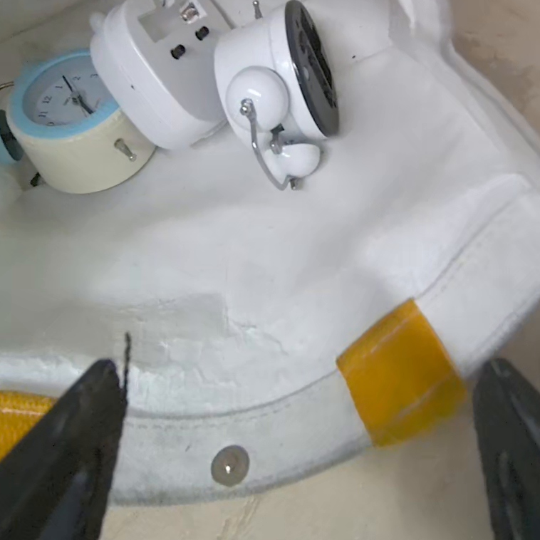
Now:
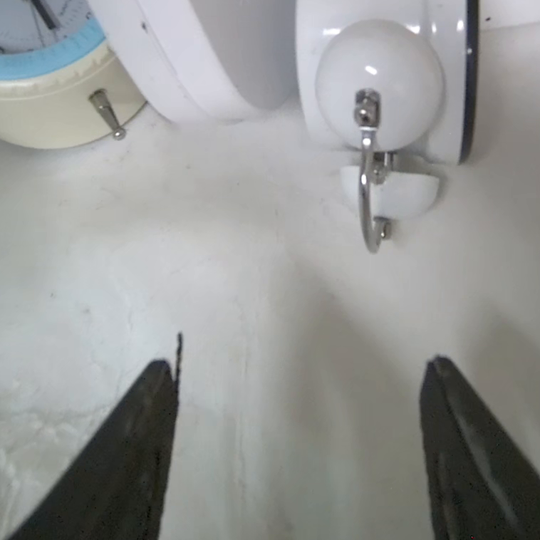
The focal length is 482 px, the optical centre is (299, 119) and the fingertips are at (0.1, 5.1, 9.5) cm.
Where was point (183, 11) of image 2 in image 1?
[150, 76]
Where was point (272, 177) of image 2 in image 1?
[229, 172]
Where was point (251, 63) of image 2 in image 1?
[197, 102]
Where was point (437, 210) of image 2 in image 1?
[324, 168]
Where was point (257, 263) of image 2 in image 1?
[228, 222]
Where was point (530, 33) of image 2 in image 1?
[376, 58]
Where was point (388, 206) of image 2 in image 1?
[289, 166]
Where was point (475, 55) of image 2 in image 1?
[327, 76]
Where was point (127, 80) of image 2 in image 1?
[134, 130]
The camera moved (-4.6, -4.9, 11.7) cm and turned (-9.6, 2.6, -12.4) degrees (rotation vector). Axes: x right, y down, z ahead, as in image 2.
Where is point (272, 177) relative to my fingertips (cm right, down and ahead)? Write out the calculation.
Same point in image 1: (229, 172)
Lens distortion: small
With the camera's turn undone = (229, 172) rotated by (9.6, -2.6, 12.4) degrees = (206, 73)
Shift in y = 73 - 177 = -104 px
Pixels from centre = 73 - 119 = -46 px
Depth = (focal length * move down - pixels from centre * move ahead) / shift = (482 * (-4.9) - (-46) * 11.7) / (-104) = (-2361.8 - (-538.2)) / (-104) = -1823.6 / (-104) = 17.5 cm
Right of the camera = (x - centre x) * depth / focal length = (272 - 299) * 17.5 / 482 = -1.0 cm
Down from the camera = (y - centre y) * depth / focal length = (177 - 119) * 17.5 / 482 = 2.1 cm
From the fingertips = (right, down, depth) - fingertips = (-1.0, 2.1, 17.5) - (0.1, 5.1, 9.5) = (-1.1, -3.0, 8.0) cm
Would closing now pinch that exact spot? no
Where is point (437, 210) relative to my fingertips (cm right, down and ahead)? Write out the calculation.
Same point in image 1: (324, 168)
Lens distortion: small
With the camera's turn undone = (324, 168) rotated by (9.6, -2.6, 12.4) degrees = (300, 89)
Shift in x = 300 - 437 = -137 px
Pixels from centre = 300 - 299 = 1 px
Depth = (focal length * move right - pixels from centre * move ahead) / shift = (482 * (-4.6) - 1 * 11.7) / (-137) = (-2217.2 - 11.7) / (-137) = -2228.9 / (-137) = 16.3 cm
Right of the camera: about 4.7 cm
Down from the camera: about 2.9 cm
From the fingertips = (right, down, depth) - fingertips = (4.7, 2.9, 16.3) - (0.1, 5.1, 9.5) = (4.6, -2.2, 6.8) cm
Would closing now pinch that exact spot? no
